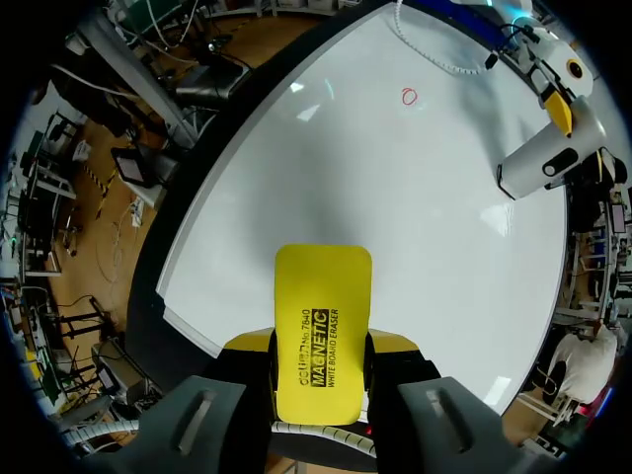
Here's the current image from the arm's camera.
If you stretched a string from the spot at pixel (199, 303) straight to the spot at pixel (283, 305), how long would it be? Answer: 5.7 in
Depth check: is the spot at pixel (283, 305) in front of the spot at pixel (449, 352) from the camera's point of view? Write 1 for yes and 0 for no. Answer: 1
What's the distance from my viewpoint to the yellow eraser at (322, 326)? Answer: 3.6 in
